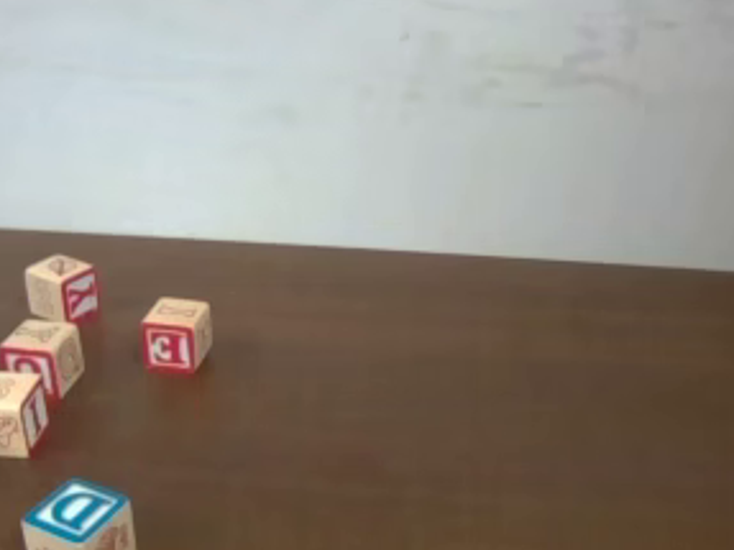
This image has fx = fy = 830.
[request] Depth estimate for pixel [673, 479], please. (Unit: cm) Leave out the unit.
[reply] 39.6
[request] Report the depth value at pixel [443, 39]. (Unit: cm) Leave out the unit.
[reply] 56.7
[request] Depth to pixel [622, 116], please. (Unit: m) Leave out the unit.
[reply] 0.584
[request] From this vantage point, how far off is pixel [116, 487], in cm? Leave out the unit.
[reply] 37.1
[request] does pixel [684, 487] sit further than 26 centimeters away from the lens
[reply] Yes.
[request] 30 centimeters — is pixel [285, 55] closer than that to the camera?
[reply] No.
